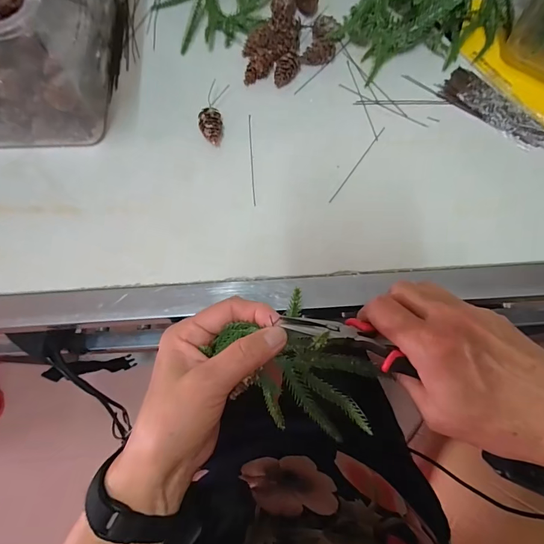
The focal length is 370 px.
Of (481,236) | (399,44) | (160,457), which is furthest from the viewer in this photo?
(399,44)

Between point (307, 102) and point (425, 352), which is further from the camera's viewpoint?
point (307, 102)

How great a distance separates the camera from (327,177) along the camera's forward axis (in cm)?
35.3

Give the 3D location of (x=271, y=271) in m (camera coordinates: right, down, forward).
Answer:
(-0.001, 0.000, 0.330)

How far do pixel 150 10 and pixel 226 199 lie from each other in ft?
0.81

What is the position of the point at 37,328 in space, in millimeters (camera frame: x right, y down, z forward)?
(-205, 49, 320)

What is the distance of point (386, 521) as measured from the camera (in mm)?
313

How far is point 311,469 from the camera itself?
13.96 inches

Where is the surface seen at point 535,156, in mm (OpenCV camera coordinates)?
(254, -111, 355)

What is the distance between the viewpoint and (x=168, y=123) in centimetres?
37.4

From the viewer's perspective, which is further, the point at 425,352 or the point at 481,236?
the point at 481,236

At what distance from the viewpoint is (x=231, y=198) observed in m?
0.35

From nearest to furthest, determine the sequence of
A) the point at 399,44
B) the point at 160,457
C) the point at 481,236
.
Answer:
1. the point at 160,457
2. the point at 481,236
3. the point at 399,44

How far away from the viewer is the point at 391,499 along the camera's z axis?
34.6 cm

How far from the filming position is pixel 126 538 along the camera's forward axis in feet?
0.73

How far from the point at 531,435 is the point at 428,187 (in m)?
0.23

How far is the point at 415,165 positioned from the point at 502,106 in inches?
4.22

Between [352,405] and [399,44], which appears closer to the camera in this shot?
[352,405]

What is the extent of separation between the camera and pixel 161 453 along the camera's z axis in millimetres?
214

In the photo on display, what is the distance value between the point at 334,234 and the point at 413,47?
230 millimetres

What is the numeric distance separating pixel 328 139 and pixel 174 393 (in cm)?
27.5

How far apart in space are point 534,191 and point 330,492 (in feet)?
1.11

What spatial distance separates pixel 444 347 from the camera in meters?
0.21
